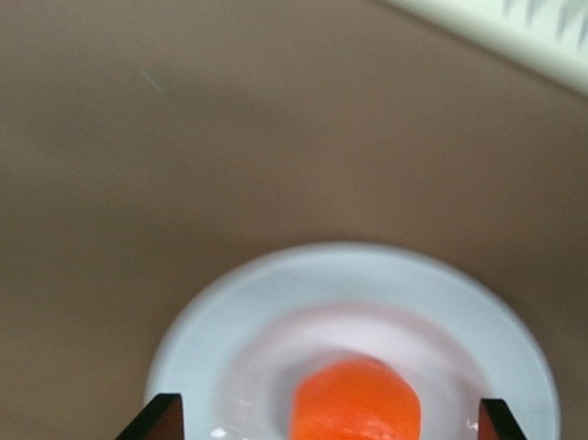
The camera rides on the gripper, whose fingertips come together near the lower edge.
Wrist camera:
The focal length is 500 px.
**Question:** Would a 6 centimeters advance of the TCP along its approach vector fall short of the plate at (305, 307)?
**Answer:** yes

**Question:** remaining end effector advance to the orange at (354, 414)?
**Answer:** 8.7 centimeters

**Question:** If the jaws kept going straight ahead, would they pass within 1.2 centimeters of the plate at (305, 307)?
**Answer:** no

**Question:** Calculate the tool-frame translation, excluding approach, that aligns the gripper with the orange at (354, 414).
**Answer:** right by 0.6 centimeters, down by 3.6 centimeters

